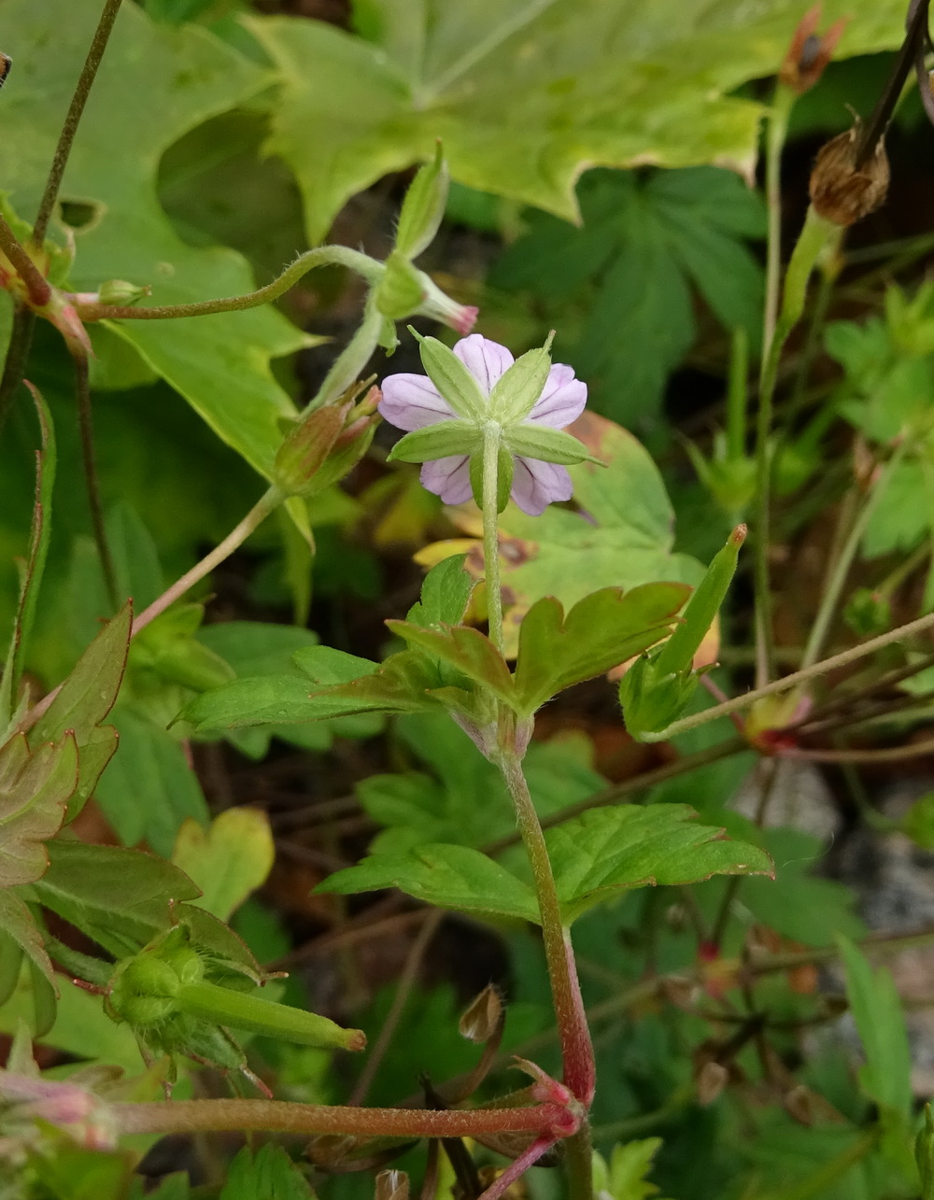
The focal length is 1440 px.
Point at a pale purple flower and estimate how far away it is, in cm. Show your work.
Location: (487, 370)
Endpoints: (383, 388), (585, 456)
Size in the image = sqrt((585 - 383)^2 + (456 - 388)^2) = 213 px
Actual size: about 1.4 cm
Depth = focal length * actual size / size in the image = 1440 * 1.4 / 213 = 9.5 cm
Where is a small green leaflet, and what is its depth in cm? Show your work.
Location: (573, 855)
Endpoints: (317, 888), (767, 855)
Size in the image = sqrt((767 - 317)^2 + (888 - 855)^2) = 451 px
Actual size: about 2.9 cm
Depth = focal length * actual size / size in the image = 1440 * 2.9 / 451 = 9.3 cm
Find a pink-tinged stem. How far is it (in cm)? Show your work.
Location: (332, 1121)
Endpoints: (117, 1117), (563, 1121)
Size in the image = sqrt((563 - 117)^2 + (1121 - 1117)^2) = 446 px
Actual size: about 2.4 cm
Depth = focal length * actual size / size in the image = 1440 * 2.4 / 446 = 7.7 cm
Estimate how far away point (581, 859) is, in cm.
9.2
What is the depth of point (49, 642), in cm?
13.0
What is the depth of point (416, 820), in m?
0.139
